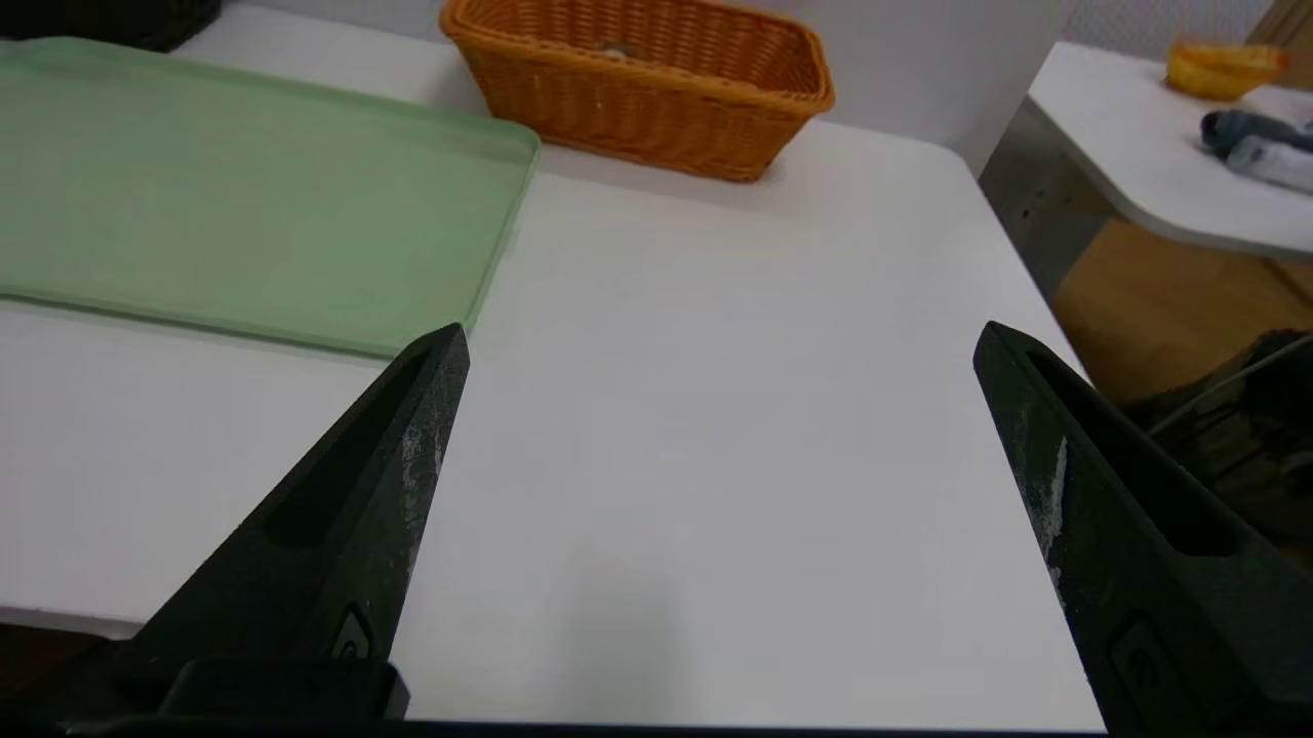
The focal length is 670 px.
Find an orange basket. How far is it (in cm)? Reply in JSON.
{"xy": [668, 83], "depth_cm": 46.2}
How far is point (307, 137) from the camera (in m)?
0.472
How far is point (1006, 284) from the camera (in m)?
0.513
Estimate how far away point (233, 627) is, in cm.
6.2
